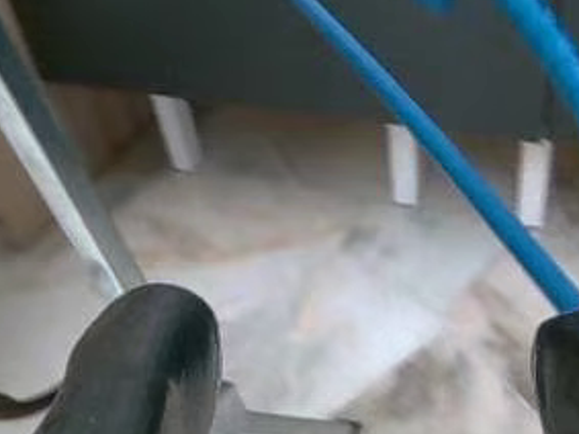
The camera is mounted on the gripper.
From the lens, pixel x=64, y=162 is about 47 cm away.
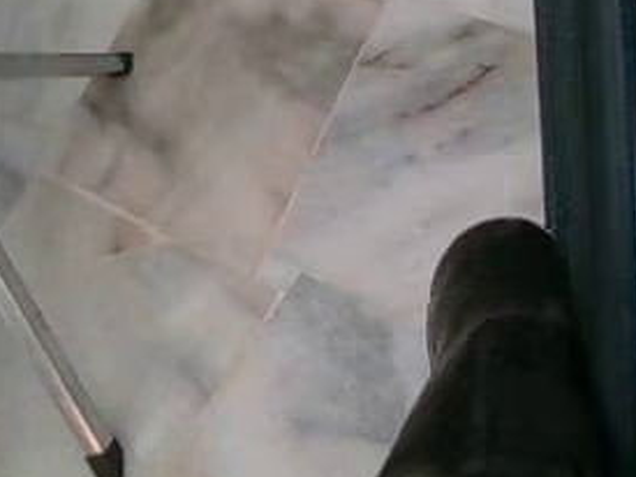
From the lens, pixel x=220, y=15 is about 107 cm away.
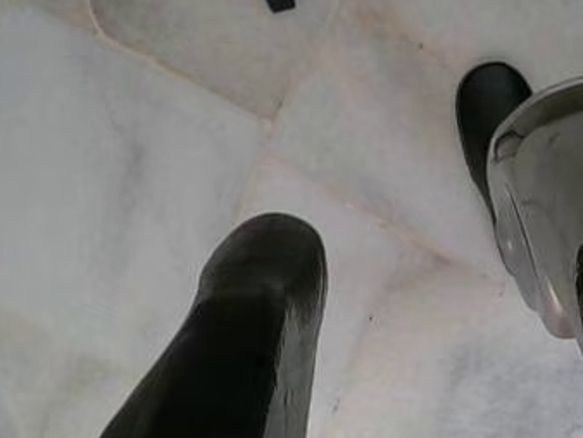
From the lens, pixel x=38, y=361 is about 72 cm away.
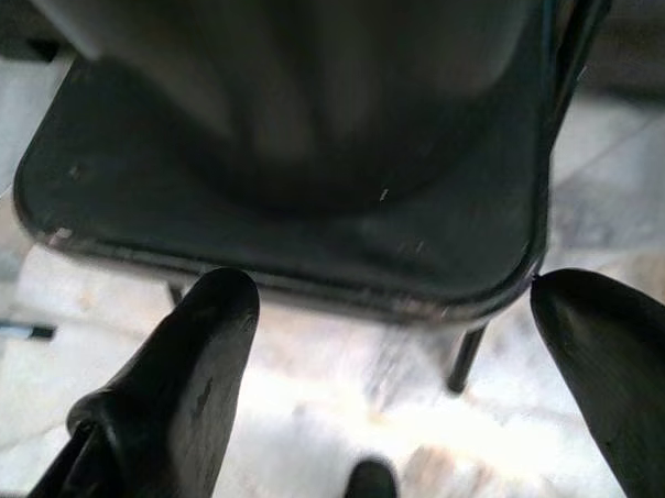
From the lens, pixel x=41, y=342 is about 70 cm away.
